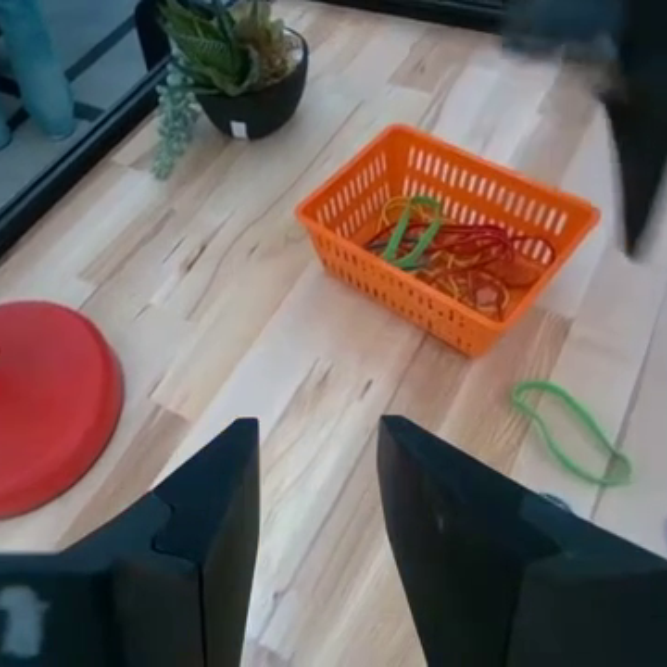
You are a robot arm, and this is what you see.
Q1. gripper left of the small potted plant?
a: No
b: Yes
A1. a: No

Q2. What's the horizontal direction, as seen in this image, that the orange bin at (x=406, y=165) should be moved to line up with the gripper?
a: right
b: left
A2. b: left

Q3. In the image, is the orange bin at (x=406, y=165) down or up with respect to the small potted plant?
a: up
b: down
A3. b: down

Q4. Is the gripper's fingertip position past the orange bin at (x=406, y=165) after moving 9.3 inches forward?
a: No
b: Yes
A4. a: No

